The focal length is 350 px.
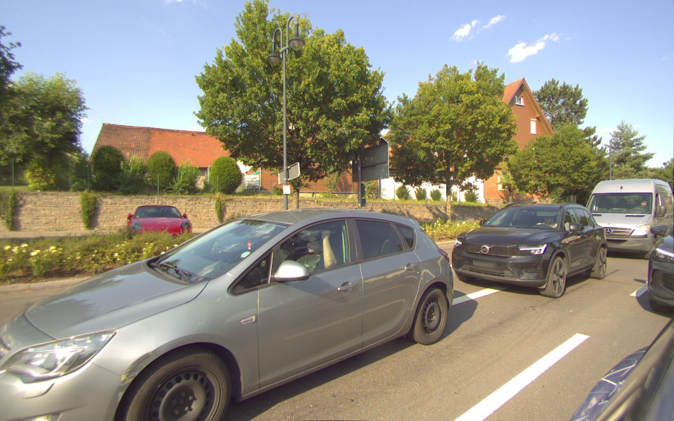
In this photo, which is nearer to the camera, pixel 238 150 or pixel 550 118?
pixel 238 150

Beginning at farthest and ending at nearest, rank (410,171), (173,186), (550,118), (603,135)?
(550,118) > (603,135) > (173,186) > (410,171)

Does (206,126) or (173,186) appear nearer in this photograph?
(206,126)

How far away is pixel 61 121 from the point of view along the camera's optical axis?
61.1 feet

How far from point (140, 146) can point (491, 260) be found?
39.4 meters

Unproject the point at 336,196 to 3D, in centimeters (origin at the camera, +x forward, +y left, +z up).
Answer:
(2785, -31, 79)

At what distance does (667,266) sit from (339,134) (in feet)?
29.5

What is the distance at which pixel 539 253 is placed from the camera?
5.79 metres

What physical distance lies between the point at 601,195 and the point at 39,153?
25.7m

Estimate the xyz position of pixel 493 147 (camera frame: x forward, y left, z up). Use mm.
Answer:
(17116, -7884, 2778)

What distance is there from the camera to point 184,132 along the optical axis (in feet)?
140

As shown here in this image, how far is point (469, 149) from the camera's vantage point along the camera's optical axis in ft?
60.6

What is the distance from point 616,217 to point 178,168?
21600 millimetres

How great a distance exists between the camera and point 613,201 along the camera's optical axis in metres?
14.2

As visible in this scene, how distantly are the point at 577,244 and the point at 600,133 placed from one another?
40.2 meters

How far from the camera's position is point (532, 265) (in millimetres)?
5764

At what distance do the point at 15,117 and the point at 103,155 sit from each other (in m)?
4.24

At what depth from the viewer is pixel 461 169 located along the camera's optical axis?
17883 mm

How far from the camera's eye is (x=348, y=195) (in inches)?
1132

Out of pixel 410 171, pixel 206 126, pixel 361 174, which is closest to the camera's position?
pixel 206 126

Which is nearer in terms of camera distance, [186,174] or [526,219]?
[526,219]

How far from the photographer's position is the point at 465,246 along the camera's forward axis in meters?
6.61

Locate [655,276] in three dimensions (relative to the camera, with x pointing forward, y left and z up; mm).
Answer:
(4965, -4609, -966)
